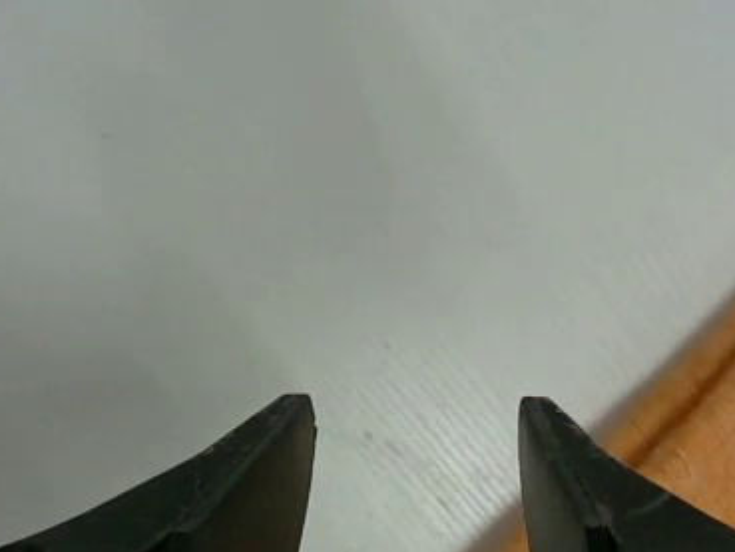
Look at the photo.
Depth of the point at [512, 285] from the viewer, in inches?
9.6
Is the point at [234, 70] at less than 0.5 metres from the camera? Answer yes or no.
yes
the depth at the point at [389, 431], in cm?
22.7
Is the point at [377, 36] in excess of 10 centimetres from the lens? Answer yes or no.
yes
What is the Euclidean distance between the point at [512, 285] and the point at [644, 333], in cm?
5.0
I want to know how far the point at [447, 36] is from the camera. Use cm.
25.1
